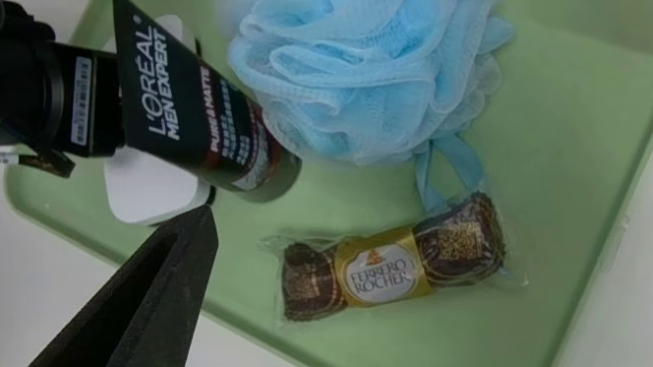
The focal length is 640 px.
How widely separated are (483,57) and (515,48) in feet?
0.119

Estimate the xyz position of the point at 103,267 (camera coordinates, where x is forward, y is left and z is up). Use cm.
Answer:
(42.2, 14.0, -5.4)

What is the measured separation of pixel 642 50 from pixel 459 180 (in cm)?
11.8

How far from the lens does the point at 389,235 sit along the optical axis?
0.310m

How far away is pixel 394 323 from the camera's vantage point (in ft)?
1.089

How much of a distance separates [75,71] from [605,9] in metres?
0.273

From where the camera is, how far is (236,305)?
0.373 meters

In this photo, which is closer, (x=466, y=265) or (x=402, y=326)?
(x=466, y=265)

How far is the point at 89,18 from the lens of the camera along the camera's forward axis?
486 mm

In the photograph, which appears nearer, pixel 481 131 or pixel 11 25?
pixel 11 25

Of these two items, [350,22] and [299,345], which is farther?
[299,345]

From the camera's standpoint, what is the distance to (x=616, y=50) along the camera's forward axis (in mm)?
333

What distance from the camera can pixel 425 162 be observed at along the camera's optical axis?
349 millimetres

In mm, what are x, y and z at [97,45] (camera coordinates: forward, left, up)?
(477, 156, 94)

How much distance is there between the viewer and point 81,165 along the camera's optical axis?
452mm

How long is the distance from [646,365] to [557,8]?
0.651 ft

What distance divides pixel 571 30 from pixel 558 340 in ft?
0.556

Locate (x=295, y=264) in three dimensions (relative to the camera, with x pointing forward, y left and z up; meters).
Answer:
(0.329, 0.015, -0.042)

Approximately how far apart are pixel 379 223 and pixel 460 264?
0.066 meters

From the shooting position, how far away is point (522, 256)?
12.47 inches

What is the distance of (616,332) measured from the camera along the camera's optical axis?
29.0 centimetres

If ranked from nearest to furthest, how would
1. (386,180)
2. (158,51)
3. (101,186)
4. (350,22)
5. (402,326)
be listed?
(350,22) < (158,51) < (402,326) < (386,180) < (101,186)

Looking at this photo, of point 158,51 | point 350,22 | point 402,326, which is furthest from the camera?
point 402,326
